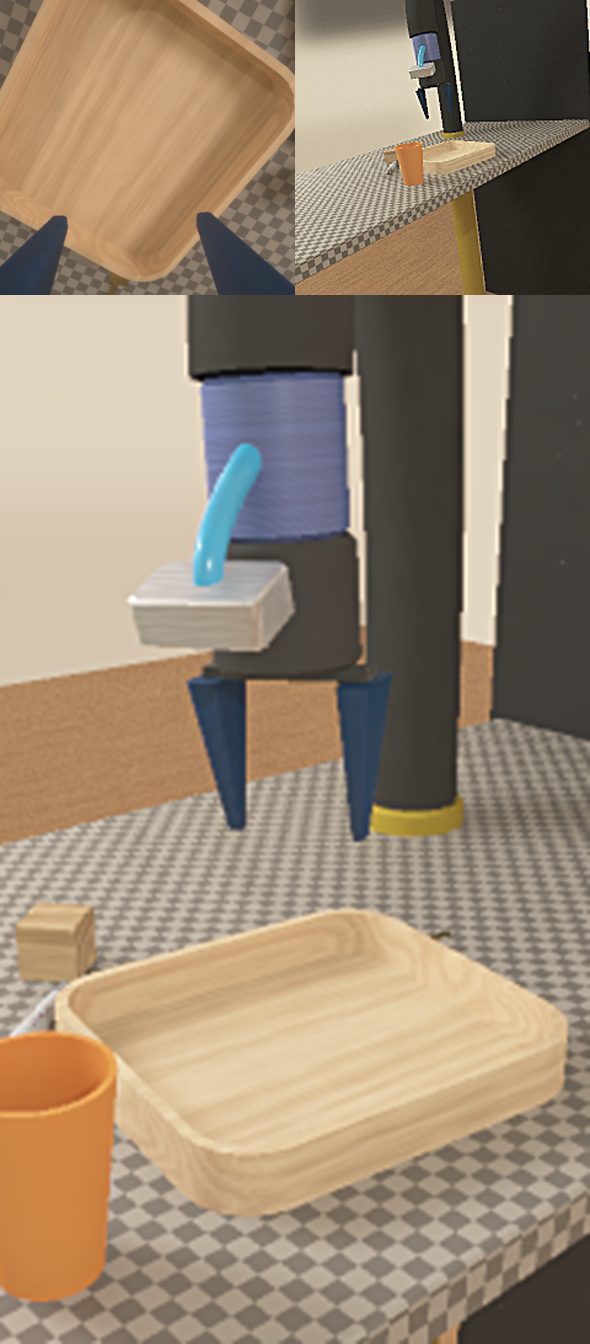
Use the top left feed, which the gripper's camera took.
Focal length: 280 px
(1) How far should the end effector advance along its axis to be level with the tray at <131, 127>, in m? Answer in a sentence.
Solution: The fingertips would draw level with the tray at <131, 127> after a forward move of 0.124 metres.
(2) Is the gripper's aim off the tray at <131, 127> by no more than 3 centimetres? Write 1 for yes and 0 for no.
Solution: 1
